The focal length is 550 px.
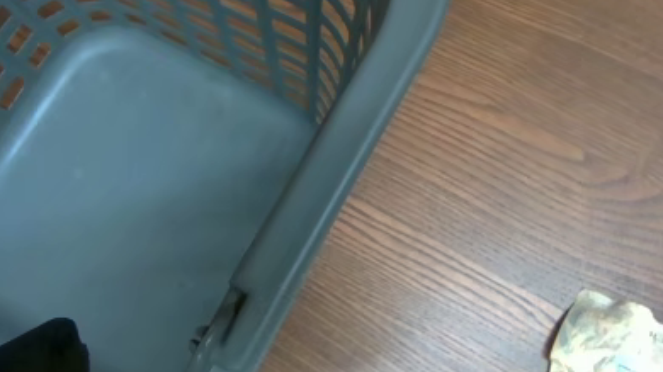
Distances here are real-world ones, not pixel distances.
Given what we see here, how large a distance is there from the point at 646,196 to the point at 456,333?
0.187 metres

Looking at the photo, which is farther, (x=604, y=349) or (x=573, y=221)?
(x=573, y=221)

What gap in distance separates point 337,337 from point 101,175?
21.7 cm

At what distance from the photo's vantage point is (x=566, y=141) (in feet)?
1.421

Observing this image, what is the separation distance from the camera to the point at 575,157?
0.430 m

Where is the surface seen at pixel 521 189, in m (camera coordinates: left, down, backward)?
(-0.150, 0.003, -0.427)

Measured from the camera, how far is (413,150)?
0.437m

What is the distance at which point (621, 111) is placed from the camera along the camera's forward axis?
43.6 centimetres

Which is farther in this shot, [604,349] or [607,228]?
[607,228]

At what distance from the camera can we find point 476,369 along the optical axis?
1.320 feet

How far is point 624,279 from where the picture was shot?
0.409 meters

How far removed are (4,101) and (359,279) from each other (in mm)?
304

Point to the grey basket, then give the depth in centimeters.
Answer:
[381, 56], 15.1 centimeters

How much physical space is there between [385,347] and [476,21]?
0.906 ft

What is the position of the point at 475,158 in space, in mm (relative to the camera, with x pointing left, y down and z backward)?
(-115, -22, -433)

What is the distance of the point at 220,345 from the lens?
143 mm

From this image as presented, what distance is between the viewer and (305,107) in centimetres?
41.7
